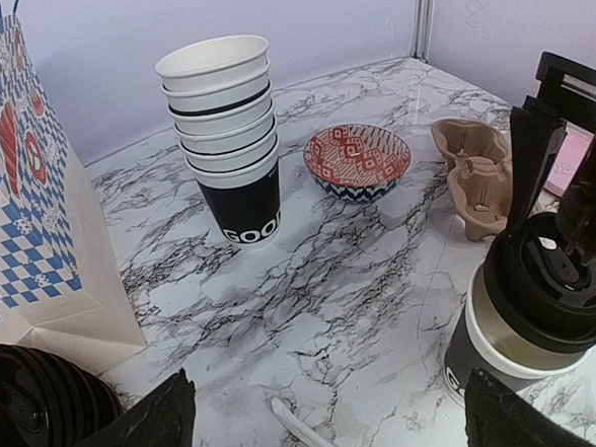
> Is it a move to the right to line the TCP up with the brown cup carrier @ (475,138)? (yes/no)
Yes.
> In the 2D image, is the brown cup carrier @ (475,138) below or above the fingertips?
Above.
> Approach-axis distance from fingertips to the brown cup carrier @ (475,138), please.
38.5 centimeters.
